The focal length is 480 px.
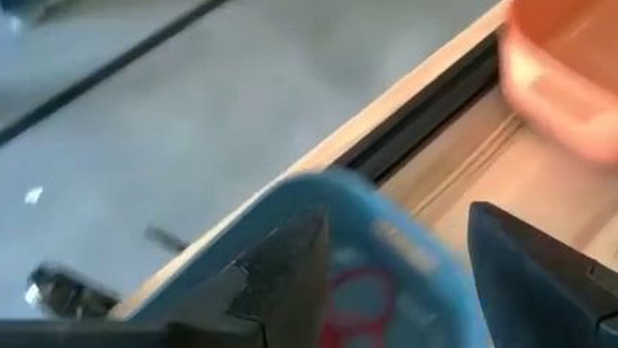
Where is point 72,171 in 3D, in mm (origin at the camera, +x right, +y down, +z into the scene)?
(-675, -12, 1450)

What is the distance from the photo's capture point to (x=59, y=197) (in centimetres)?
141.5

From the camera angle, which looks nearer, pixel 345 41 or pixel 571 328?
pixel 571 328

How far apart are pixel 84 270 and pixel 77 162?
1.162ft

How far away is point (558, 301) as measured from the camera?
66 mm

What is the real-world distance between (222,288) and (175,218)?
1.276 metres

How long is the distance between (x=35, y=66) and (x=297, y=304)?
1935mm

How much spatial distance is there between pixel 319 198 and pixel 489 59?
138 mm

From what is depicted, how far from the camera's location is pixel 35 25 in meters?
1.844

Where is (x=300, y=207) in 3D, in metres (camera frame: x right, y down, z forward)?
(-0.003, 0.014, 0.208)

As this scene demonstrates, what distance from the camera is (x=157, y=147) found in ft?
4.679

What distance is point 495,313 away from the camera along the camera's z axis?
0.089 metres

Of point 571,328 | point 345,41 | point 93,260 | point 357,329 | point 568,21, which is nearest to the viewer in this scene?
point 571,328

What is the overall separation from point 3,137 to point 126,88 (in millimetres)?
400

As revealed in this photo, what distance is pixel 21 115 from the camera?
1.613 metres

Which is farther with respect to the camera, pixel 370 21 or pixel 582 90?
pixel 370 21

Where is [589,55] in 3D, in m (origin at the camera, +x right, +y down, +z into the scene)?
(0.168, -0.071, 0.264)

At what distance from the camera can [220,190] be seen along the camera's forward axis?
1306mm

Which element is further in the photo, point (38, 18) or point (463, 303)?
point (38, 18)

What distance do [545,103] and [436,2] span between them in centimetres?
140.3

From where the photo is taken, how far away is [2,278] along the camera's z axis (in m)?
1.324

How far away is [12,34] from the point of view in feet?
6.052

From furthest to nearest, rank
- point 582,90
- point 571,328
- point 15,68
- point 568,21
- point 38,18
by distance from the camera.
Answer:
1. point 38,18
2. point 15,68
3. point 568,21
4. point 582,90
5. point 571,328
